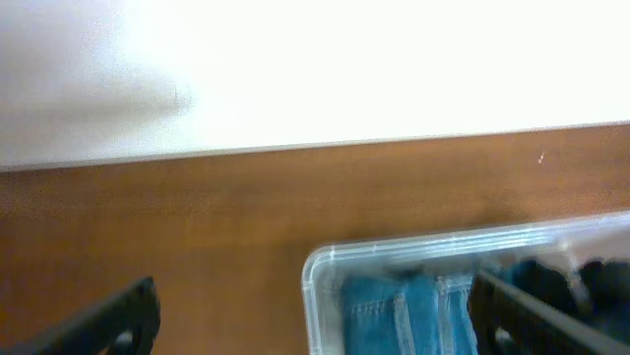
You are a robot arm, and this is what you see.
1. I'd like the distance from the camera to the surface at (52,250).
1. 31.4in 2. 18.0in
2
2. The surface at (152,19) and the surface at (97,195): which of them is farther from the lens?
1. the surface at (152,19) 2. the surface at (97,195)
2
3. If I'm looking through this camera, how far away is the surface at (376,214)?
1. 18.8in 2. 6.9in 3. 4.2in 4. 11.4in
1
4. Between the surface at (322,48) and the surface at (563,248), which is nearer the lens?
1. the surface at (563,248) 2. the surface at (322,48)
2
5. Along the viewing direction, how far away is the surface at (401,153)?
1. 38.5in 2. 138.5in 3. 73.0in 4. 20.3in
4
